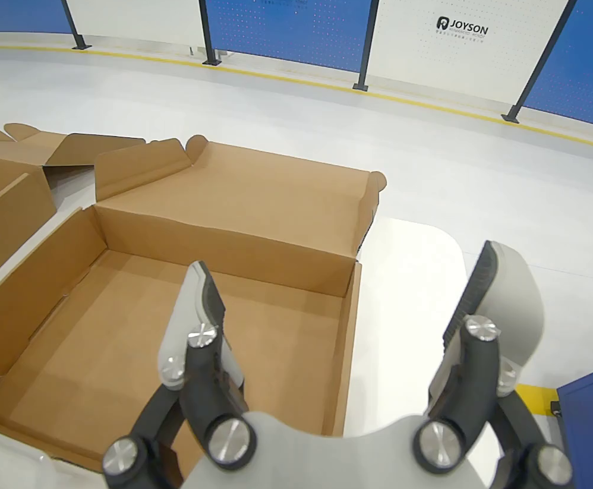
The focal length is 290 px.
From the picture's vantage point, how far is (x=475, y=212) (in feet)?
5.252

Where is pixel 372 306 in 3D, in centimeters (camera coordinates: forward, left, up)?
(33.8, -9.6, -7.6)

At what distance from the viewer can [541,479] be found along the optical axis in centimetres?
5.5

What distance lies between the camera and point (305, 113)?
233.6 centimetres

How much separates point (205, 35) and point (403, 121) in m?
2.143

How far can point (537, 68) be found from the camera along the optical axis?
2.189 meters

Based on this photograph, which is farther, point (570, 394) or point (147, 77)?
point (147, 77)

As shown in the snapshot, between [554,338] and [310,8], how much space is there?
2.988m

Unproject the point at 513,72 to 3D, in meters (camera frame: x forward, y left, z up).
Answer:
(2.291, -1.951, 1.557)

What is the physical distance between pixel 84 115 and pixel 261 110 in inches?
49.98

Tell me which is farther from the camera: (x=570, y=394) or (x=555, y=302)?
(x=555, y=302)

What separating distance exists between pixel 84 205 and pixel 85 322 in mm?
205

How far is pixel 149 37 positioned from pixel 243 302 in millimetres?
3758

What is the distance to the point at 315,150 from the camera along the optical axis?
1.961 meters

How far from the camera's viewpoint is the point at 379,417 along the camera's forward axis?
0.838ft

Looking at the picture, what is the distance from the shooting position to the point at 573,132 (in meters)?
2.446

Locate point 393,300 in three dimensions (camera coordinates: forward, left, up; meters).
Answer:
(0.345, -0.126, -0.071)

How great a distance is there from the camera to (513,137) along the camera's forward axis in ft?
7.540

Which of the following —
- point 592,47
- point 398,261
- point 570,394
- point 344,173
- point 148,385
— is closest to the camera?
point 148,385

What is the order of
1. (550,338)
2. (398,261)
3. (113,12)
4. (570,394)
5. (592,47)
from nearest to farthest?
(398,261), (570,394), (550,338), (592,47), (113,12)

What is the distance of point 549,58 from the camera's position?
6.843ft

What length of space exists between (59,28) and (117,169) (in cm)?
427.6
